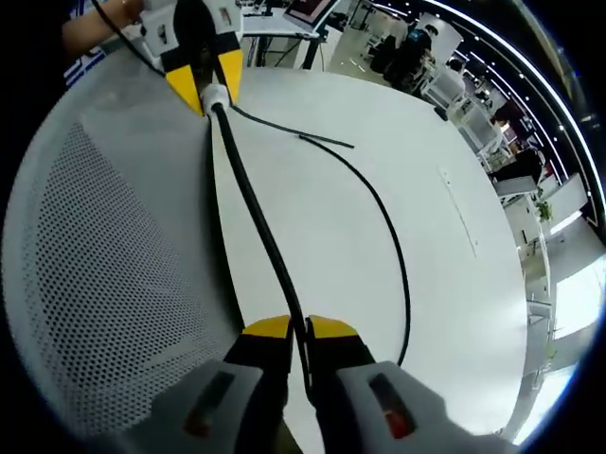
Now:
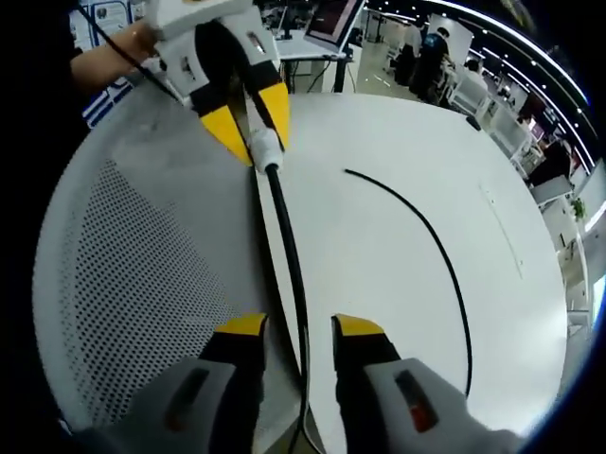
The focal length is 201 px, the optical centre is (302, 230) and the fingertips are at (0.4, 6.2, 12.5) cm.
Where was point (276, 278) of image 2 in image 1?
[224, 243]
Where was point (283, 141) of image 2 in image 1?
[232, 96]
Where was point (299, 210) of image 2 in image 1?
[252, 170]
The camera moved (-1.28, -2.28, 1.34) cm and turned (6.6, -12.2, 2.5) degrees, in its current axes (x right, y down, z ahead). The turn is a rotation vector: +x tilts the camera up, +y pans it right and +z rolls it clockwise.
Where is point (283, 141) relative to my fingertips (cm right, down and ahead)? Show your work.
In image 1: (232, 96)
Lens distortion: too large to triangulate
Estimated depth ≈ 13.1 cm
Right of the camera ≈ -1.3 cm
Down from the camera ≈ -6.2 cm
Offset = (right, down, depth) − fingertips = (-1.3, -6.2, 13.1) − (0.4, 6.2, 12.5) = (-1.7, -12.4, 0.6) cm
Is that point where the fingertips would close? no
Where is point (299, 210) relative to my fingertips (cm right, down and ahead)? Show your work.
In image 1: (252, 170)
Lens distortion: too large to triangulate
Estimated depth ≈ 31.3 cm
Right of the camera = (x − centre x) × depth / focal length = (299 − 302) × 31.3 / 201 = -0.5 cm
Down from the camera = (y − centre y) × depth / focal length = (210 − 230) × 31.3 / 201 = -3.1 cm
Offset = (right, down, depth) − fingertips = (-0.5, -3.1, 31.3) − (0.4, 6.2, 12.5) = (-0.9, -9.3, 18.8) cm
Is that point where the fingertips would close? no
